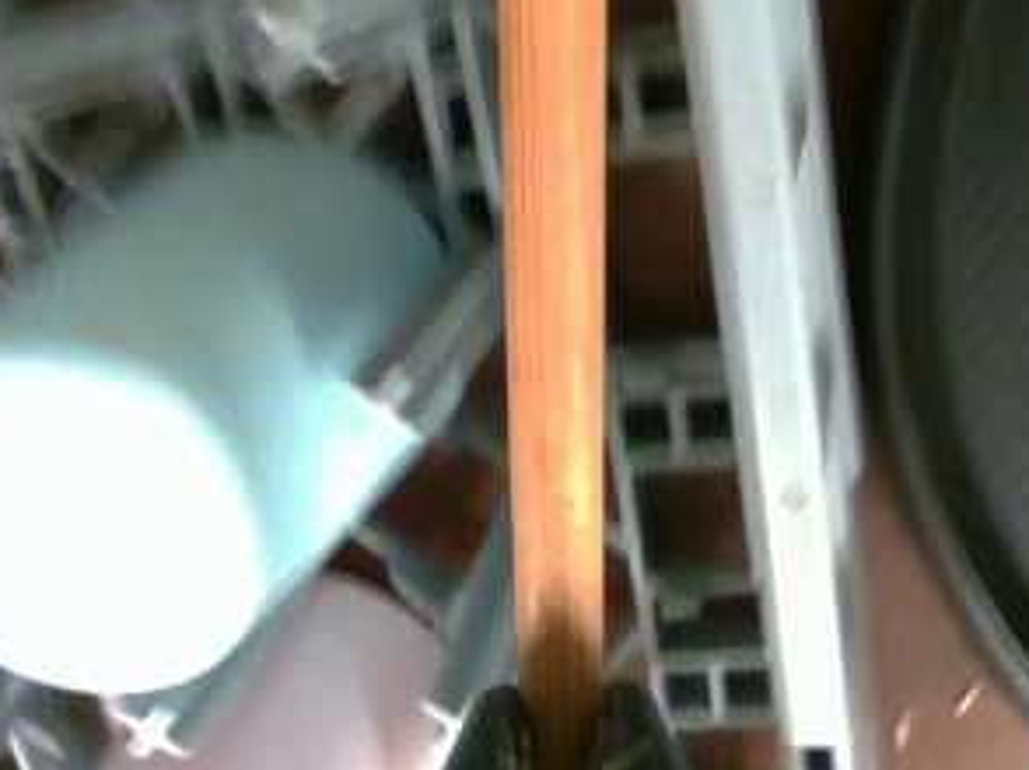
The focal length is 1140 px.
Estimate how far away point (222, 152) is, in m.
0.225
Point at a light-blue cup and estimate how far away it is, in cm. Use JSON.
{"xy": [134, 449], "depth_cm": 15.1}
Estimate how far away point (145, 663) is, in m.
0.165
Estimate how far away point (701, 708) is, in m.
0.268
